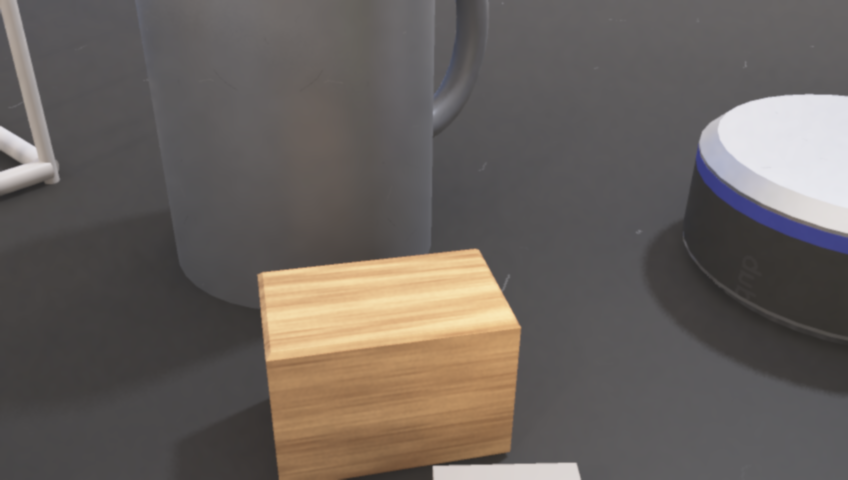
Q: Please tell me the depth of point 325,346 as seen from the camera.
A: Approximately 5.6 inches.
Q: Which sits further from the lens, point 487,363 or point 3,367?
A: Point 3,367.
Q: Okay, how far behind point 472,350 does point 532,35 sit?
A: Approximately 10.3 inches.
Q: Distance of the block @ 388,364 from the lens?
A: Approximately 5.7 inches.
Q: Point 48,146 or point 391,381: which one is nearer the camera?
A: Point 391,381.
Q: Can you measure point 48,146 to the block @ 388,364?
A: Approximately 6.6 inches.
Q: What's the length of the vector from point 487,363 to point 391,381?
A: Approximately 0.7 inches.
